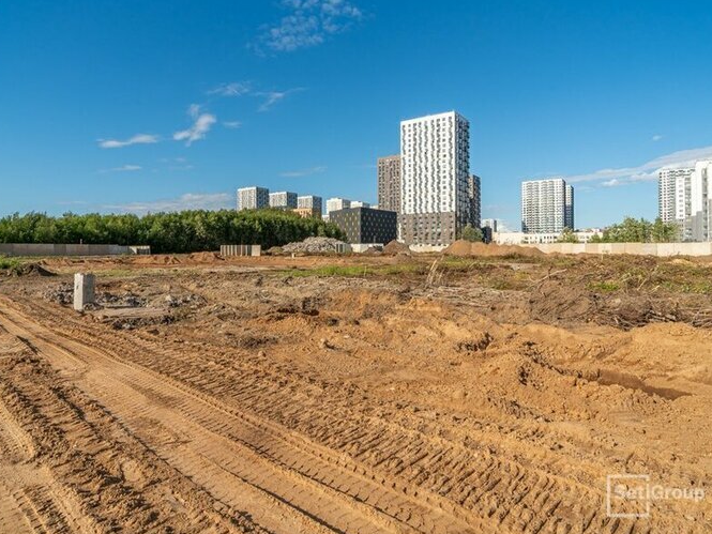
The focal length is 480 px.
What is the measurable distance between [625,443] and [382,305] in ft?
30.5

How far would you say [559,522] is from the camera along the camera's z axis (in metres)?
3.73

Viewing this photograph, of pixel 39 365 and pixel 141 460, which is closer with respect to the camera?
pixel 141 460

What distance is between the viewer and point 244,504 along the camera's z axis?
3852 mm

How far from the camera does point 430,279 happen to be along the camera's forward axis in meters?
19.9

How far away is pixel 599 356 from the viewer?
844cm

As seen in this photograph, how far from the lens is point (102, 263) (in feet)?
135

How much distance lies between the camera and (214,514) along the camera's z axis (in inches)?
144

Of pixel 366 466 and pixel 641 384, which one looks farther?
pixel 641 384

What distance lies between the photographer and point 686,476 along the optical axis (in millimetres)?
4423

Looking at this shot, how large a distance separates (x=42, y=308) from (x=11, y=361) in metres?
7.28

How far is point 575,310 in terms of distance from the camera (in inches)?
447

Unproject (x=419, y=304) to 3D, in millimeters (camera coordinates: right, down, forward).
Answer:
(1743, 1077, 13571)

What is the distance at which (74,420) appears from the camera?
5.60 metres

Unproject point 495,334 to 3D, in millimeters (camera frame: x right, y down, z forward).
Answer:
(2884, 1430, 10166)

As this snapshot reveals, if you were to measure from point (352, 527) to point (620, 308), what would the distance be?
928 cm

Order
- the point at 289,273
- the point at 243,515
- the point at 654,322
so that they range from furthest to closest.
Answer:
the point at 289,273
the point at 654,322
the point at 243,515

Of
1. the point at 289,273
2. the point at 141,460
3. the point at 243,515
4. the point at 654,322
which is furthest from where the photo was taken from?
the point at 289,273

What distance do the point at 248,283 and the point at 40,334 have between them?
1277 centimetres

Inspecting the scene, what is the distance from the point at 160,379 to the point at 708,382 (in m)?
8.07

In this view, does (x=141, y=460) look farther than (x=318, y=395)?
No

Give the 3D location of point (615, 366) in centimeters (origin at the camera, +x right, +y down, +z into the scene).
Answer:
(422, 165, 806)

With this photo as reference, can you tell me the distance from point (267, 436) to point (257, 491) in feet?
4.01
